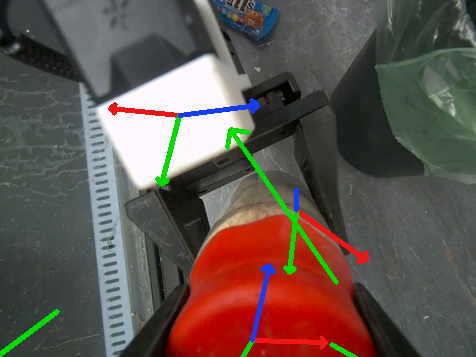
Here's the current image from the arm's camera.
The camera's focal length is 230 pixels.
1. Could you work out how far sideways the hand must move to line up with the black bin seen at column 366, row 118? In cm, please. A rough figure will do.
Approximately 11 cm to the right.
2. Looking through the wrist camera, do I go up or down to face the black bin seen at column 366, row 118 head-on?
Up, toward the black bin seen at column 366, row 118.
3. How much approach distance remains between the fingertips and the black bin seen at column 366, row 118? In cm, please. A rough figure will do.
19 cm or so.
